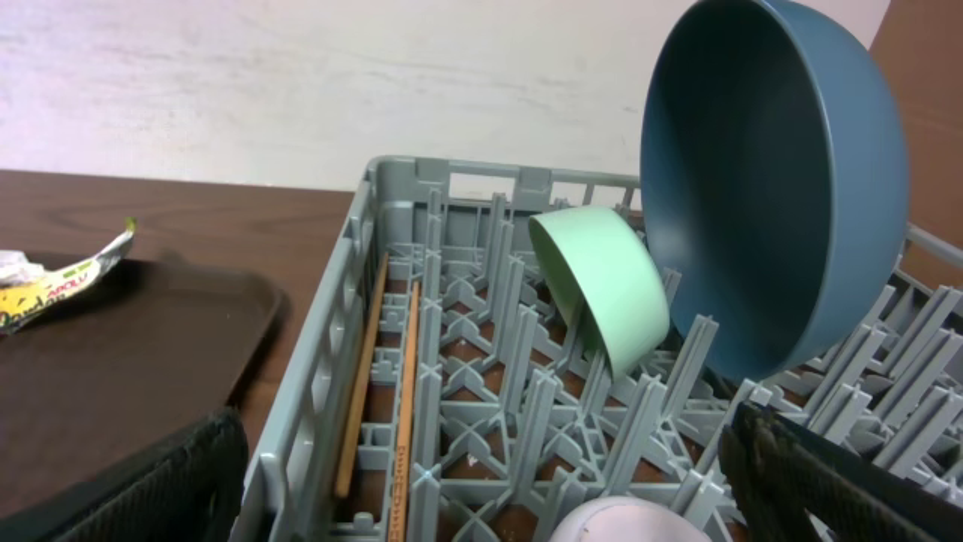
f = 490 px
Seen from the hand camera, aiming at the blue bowl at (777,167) calls for a shift up.
The distance separating the snack wrapper from the fingertips is 0.40 m.
Measured against the claw, the blue bowl lies right.
The photo places the blue bowl at a depth of 0.27 m.
